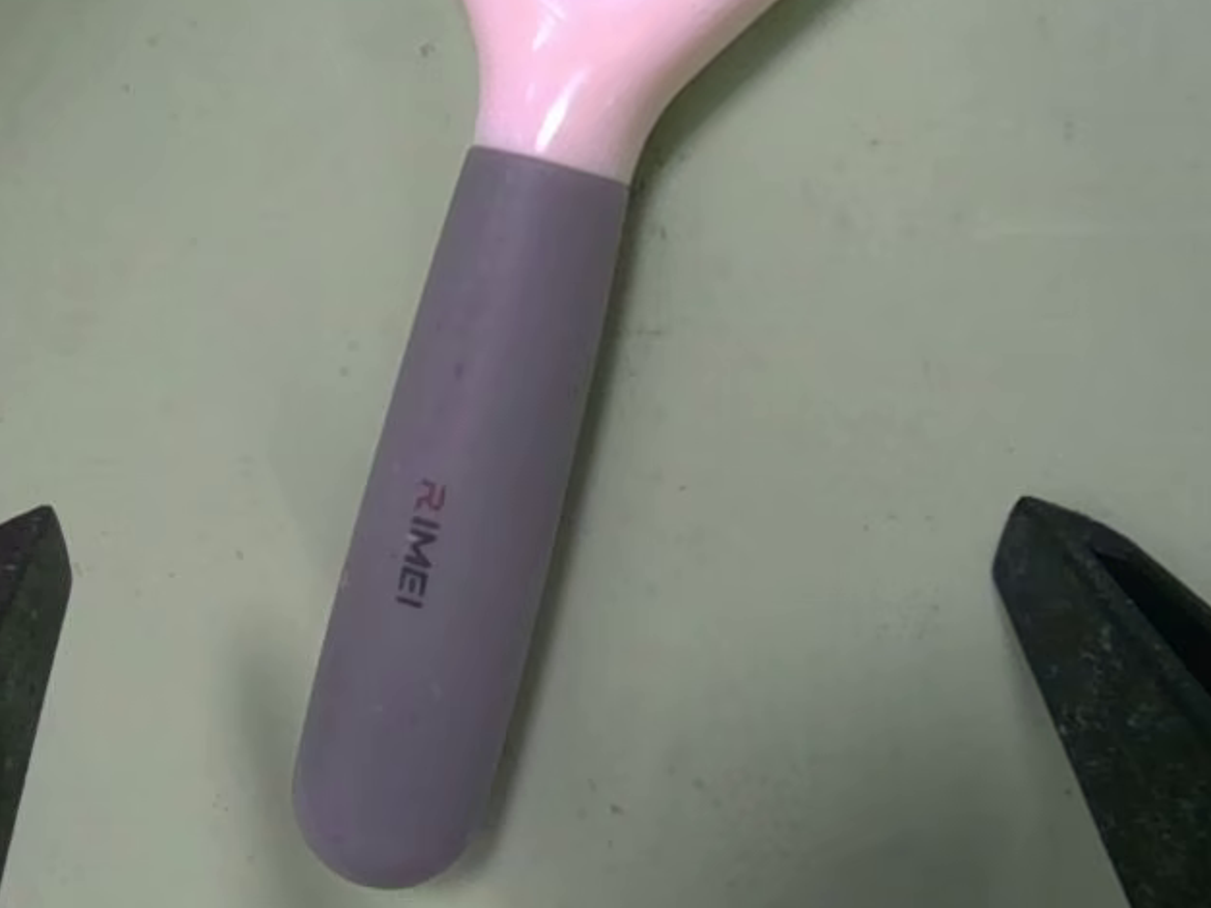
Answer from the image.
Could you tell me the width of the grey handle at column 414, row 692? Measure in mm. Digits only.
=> 21
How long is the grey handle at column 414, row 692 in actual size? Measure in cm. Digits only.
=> 8.1
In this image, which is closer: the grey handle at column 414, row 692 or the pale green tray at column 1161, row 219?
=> pale green tray
